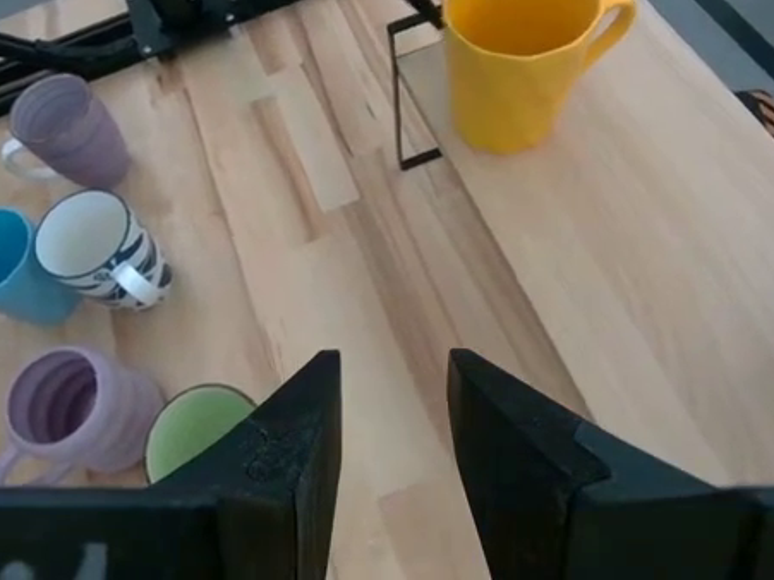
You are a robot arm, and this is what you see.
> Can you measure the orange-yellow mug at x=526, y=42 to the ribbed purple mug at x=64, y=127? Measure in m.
Around 0.450 m.
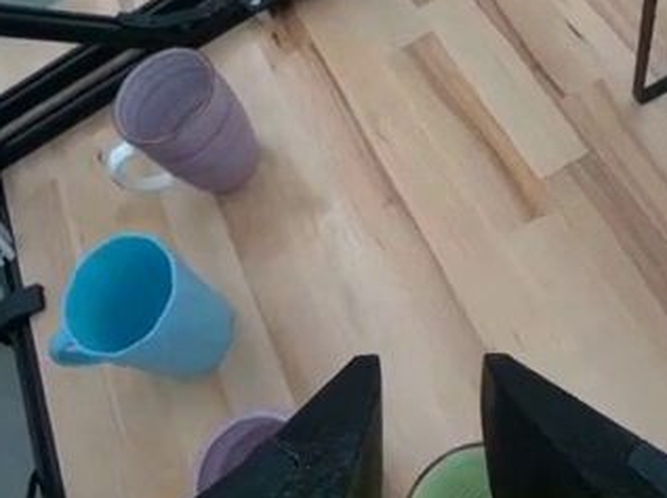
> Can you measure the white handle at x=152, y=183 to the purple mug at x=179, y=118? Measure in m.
Around 0.067 m.
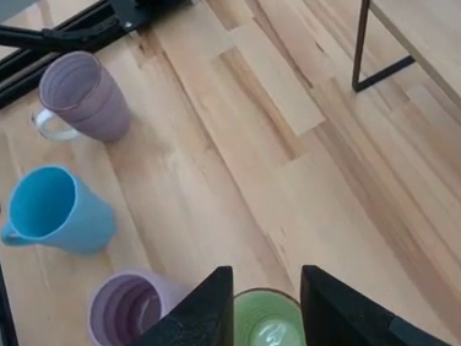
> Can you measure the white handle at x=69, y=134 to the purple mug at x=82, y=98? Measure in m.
Around 0.088 m.
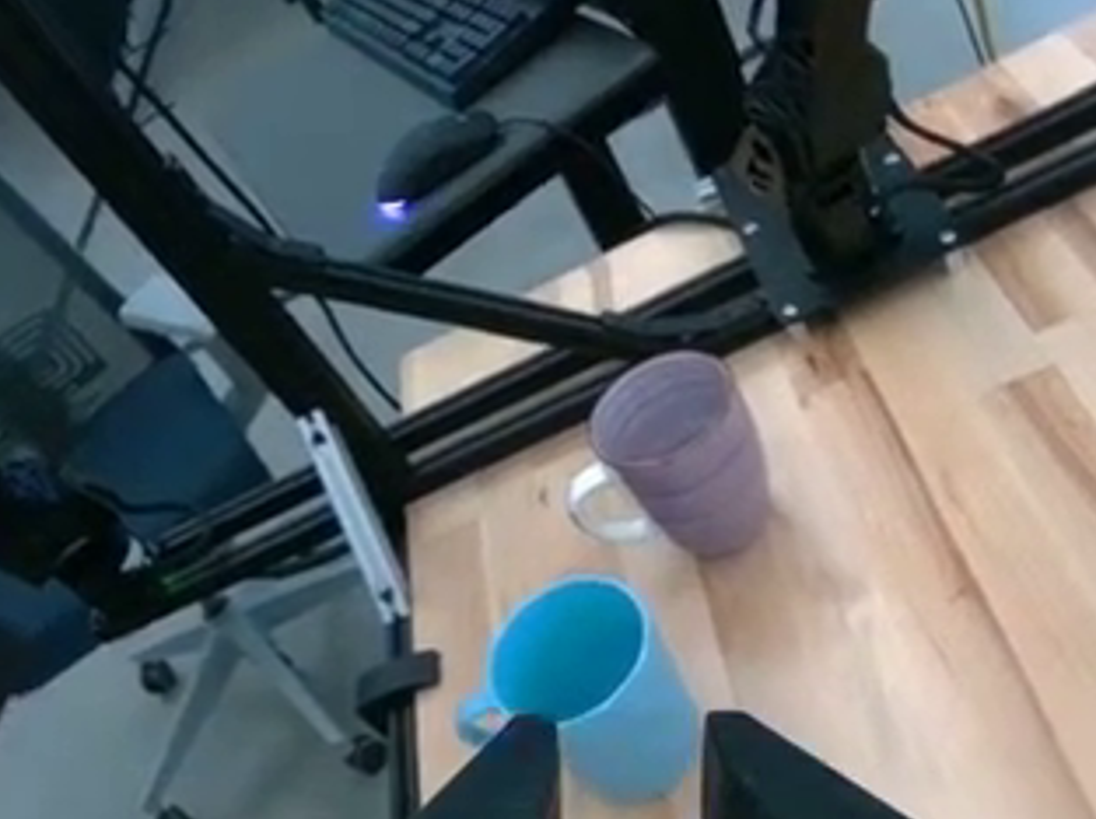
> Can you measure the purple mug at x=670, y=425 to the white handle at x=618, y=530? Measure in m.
Around 0.070 m.
